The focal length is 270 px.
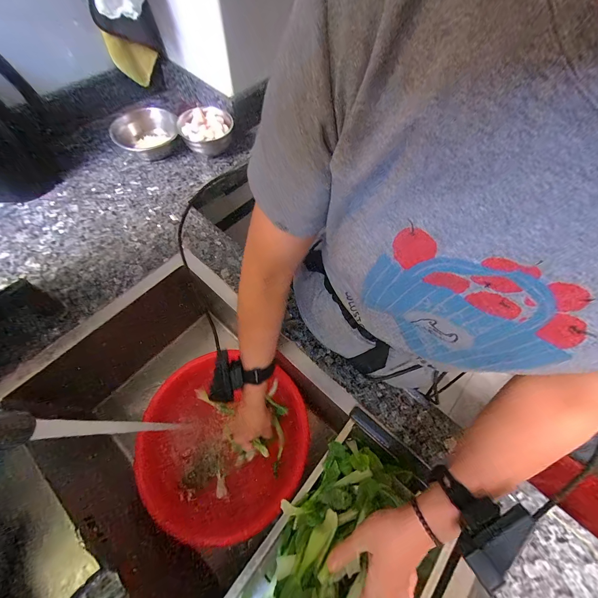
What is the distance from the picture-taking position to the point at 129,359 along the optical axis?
59.7 cm

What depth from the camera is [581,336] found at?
0.165 metres

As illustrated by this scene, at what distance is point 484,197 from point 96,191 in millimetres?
735

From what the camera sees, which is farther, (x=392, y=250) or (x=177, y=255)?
(x=177, y=255)

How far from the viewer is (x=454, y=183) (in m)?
0.150

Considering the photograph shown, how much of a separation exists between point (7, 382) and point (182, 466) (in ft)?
1.001

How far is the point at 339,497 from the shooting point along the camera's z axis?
37.8 cm

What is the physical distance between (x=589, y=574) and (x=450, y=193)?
0.547 meters

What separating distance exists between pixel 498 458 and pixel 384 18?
38.4 cm

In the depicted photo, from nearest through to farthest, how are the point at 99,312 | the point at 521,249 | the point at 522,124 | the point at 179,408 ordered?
1. the point at 522,124
2. the point at 521,249
3. the point at 99,312
4. the point at 179,408

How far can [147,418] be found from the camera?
1.649ft

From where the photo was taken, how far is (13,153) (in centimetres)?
53.5

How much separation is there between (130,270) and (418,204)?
52.7cm

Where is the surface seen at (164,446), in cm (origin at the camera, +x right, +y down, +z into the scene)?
(-25.0, 27.2, 49.7)

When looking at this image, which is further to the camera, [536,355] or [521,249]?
[536,355]

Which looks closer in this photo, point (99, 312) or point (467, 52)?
point (467, 52)

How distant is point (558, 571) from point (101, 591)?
0.552 m

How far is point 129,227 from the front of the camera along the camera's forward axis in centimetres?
55.5

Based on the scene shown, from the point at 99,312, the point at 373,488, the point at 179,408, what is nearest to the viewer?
the point at 373,488

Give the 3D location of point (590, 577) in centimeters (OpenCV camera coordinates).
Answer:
(37.8, 36.1, 34.8)

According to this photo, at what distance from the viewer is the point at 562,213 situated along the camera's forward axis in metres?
0.128

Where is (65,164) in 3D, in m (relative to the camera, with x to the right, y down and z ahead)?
(-0.535, -0.308, 0.614)

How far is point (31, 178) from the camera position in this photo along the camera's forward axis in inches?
23.13
